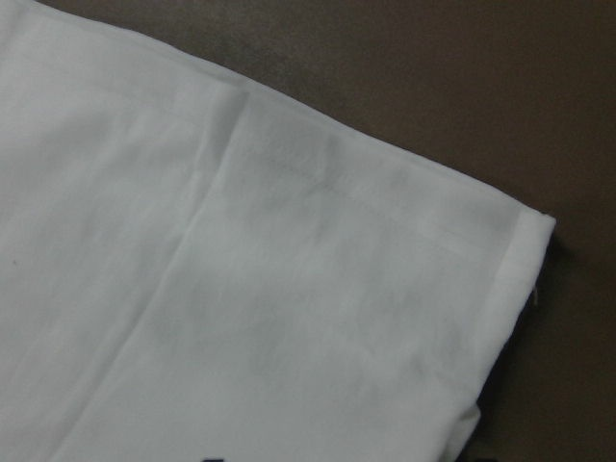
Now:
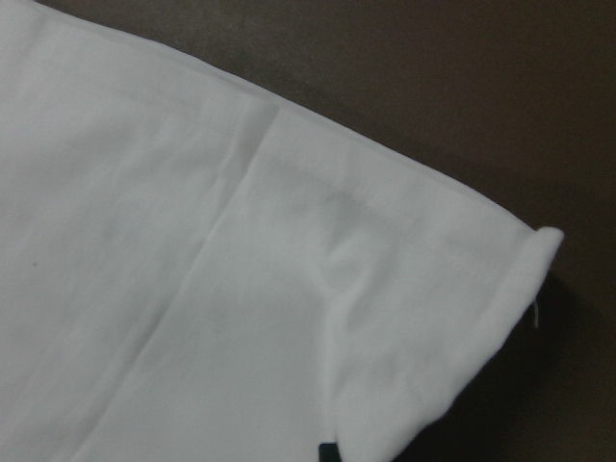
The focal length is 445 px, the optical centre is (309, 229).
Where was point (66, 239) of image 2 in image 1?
[45, 236]
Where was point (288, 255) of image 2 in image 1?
[267, 250]
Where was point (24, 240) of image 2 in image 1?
[4, 238]
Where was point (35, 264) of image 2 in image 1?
[15, 262]
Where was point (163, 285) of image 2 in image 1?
[141, 283]
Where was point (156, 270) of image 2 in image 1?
[134, 268]
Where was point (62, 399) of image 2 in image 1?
[42, 401]
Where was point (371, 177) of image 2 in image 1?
[353, 166]
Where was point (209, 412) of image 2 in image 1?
[188, 414]
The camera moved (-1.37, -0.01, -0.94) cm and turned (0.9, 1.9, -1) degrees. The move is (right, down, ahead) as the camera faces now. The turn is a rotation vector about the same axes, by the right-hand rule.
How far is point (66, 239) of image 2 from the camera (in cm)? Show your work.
In image 1: (45, 236)
Lens distortion: small
Without the rotation = (45, 236) rotated by (-0.9, -1.9, 1) degrees = (24, 238)
Shift in x = 24 - 66 = -42 px
Pixels from centre = 24 - 309 = -285 px
Depth = (focal length * move right - pixels from centre * move ahead) / shift = (445 * (-1.37) - (-285) * (-0.94)) / (-42) = (-609.65 - 267.9) / (-42) = -877.55 / (-42) = 20.9 cm
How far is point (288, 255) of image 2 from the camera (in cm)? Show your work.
In image 1: (267, 250)
Lens distortion: small
Without the rotation = (267, 250) rotated by (-0.9, -1.9, 1) degrees = (252, 256)
Shift in x = 252 - 288 = -36 px
Pixels from centre = 252 - 309 = -57 px
Depth = (focal length * move right - pixels from centre * move ahead) / shift = (445 * (-1.37) - (-57) * (-0.94)) / (-36) = (-609.65 - 53.58) / (-36) = -663.23 / (-36) = 18.4 cm
